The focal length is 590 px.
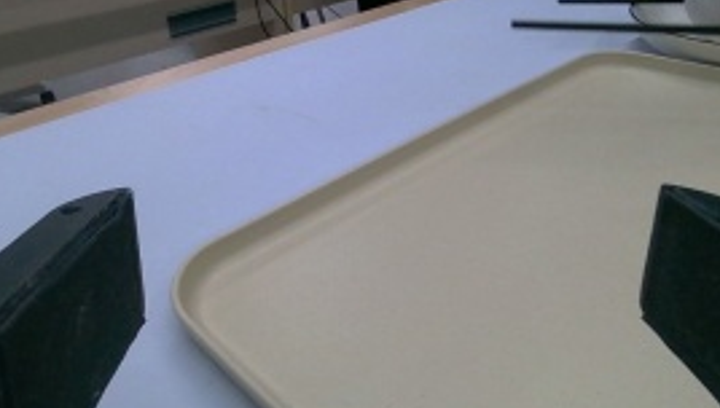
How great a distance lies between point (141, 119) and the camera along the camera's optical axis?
0.391 meters

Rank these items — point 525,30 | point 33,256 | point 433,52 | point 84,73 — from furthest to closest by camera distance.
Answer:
point 84,73 → point 525,30 → point 433,52 → point 33,256

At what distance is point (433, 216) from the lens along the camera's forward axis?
0.279 m

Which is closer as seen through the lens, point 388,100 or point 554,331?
point 554,331

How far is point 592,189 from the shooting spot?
0.294m

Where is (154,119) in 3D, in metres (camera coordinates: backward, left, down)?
(-0.391, 0.141, -0.058)

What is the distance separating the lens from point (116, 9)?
133.2 cm

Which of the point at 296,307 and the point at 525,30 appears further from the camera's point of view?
the point at 525,30

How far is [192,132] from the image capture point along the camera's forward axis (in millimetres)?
372

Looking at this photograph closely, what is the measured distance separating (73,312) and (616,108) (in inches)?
14.53

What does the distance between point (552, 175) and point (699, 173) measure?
7.3 centimetres

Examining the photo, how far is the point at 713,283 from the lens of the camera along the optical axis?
0.286 ft

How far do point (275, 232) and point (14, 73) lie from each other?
4.157 ft

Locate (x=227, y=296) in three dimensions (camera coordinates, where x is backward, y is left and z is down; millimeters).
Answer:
(-235, 54, 37)

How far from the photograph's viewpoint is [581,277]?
239mm

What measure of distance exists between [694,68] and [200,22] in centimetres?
130.7

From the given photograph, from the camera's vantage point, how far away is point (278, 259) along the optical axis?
0.834 ft

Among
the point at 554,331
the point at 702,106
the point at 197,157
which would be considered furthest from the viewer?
the point at 702,106

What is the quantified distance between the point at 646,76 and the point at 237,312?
34.3 cm

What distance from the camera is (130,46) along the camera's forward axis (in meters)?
1.389

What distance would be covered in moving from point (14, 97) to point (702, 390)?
143.6cm

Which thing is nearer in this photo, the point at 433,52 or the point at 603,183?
the point at 603,183

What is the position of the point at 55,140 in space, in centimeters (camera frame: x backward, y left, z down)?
(-36.8, 20.0, -4.1)
